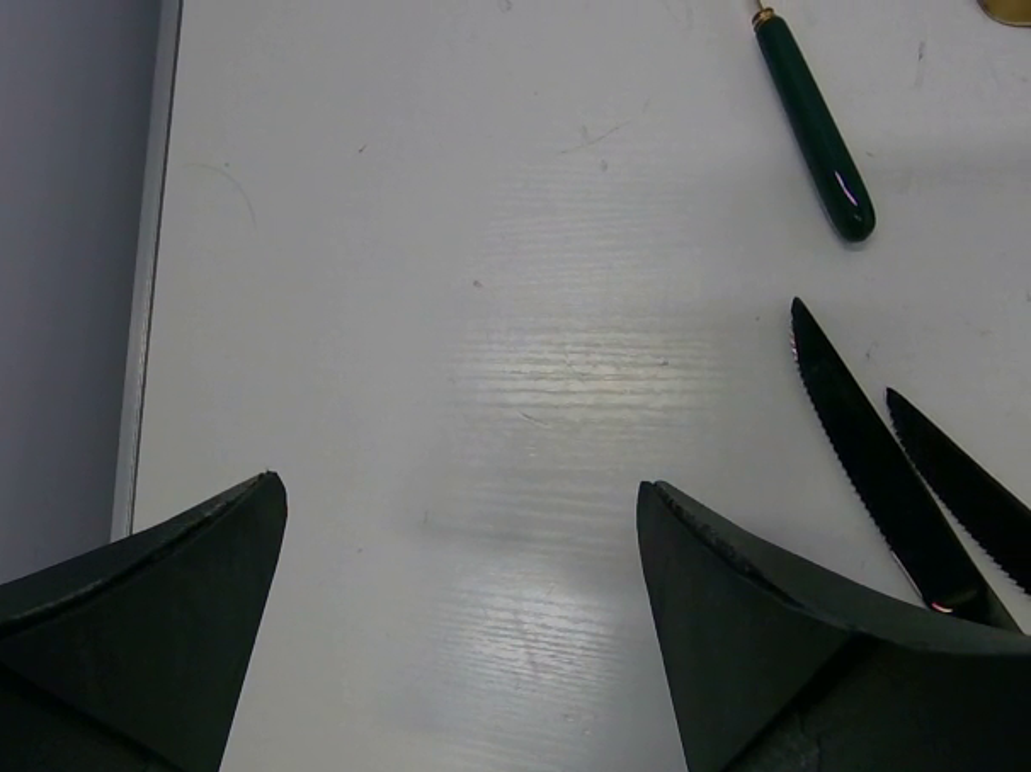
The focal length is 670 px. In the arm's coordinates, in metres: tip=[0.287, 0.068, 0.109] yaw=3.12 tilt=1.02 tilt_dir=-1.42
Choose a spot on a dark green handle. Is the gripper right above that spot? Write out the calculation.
Dark green handle: at (836, 177)
Where the gripper would land: (541, 493)
Error right in the picture: about 0.103 m
Error up in the picture: about 0.107 m
Picture right, in the arm's axes = (cos(yaw), sin(yaw)) = (cos(3.12), sin(3.12)) = (-1.000, 0.022)
Picture up, in the arm's axes = (-sin(yaw), cos(yaw)) = (-0.022, -1.000)
Move = error right * picture right + error up * picture up = 0.103 * (-1.000, 0.022) + 0.107 * (-0.022, -1.000) = (-0.105, -0.105) m
New position = tip + move = (0.287, 0.068) + (-0.105, -0.105) = (0.182, -0.037) m
Distance to move = sqrt((-0.105)^2 + (-0.105)^2) = 0.148 m
Lined up (within 0.02 m)? 0.148 >= 0.02, so no
